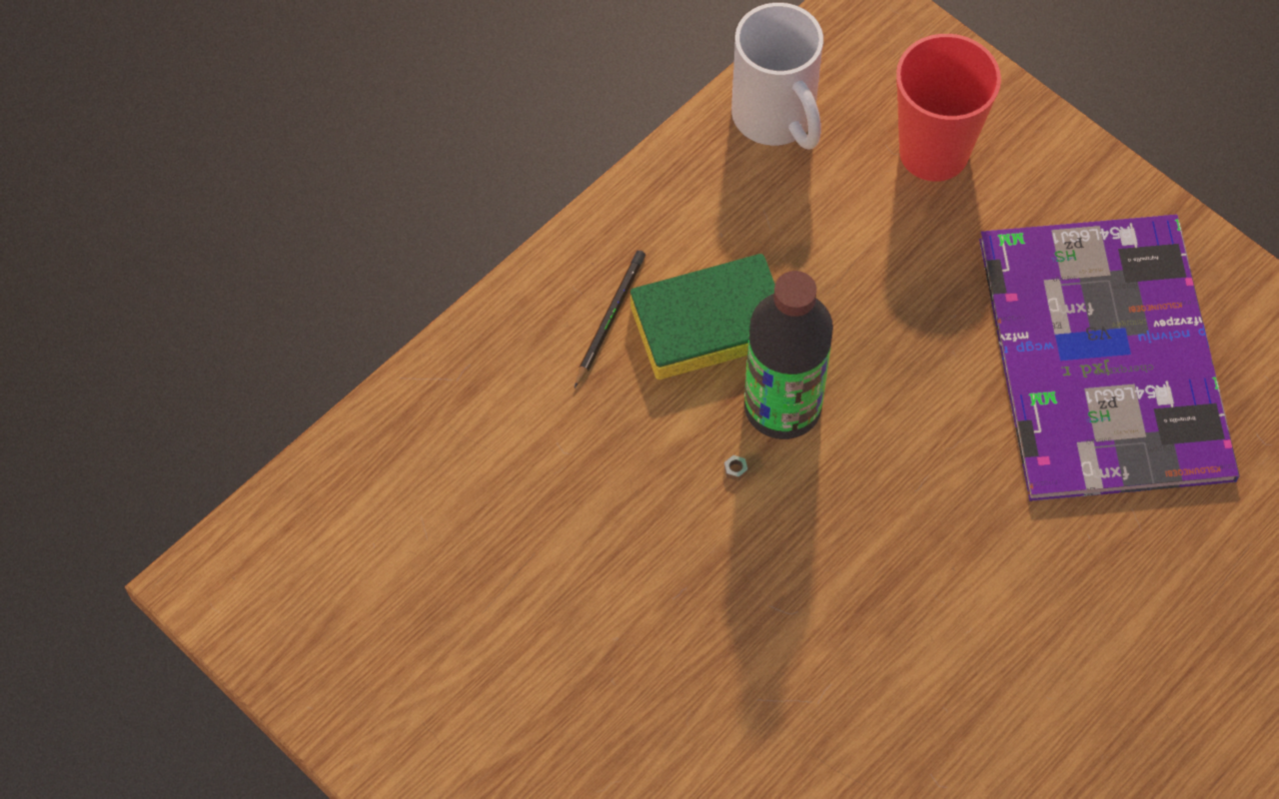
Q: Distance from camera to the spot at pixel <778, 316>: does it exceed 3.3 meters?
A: No.
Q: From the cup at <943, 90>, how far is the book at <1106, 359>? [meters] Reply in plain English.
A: Somewhere around 0.26 meters.
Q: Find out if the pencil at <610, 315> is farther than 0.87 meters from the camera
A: Yes.
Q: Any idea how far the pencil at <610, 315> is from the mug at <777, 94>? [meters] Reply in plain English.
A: approx 0.22 meters
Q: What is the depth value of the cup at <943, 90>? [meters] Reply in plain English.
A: That's 1.92 meters.
